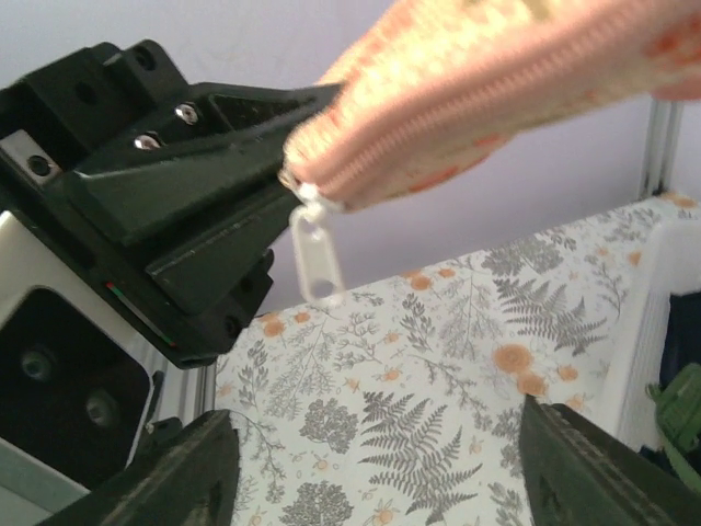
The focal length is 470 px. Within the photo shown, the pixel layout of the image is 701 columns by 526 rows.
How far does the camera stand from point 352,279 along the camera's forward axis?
28.29 inches

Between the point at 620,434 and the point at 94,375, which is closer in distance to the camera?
the point at 94,375

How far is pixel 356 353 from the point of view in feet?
1.811

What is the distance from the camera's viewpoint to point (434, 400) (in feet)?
1.548

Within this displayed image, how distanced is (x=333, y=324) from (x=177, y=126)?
0.475 metres

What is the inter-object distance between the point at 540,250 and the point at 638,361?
30.2cm

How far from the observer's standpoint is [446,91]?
0.062 m

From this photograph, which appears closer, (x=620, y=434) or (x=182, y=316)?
(x=182, y=316)

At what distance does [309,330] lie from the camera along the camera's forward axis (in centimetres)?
60.6

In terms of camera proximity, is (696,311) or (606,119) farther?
(606,119)

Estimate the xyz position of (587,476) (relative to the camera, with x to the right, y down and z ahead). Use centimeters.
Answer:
(3.4, 3.1, 6.5)

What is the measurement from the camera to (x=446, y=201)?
0.680m

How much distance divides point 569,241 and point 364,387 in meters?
0.356

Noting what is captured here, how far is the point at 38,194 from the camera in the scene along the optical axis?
13.5 cm

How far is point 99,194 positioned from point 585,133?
70.1cm

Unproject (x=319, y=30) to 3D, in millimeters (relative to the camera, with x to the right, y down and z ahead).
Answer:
(-35, -263, 535)

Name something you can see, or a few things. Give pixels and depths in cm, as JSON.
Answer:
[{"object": "basket", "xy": [668, 274], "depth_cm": 44.2}]

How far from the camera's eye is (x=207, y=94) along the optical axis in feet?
0.501
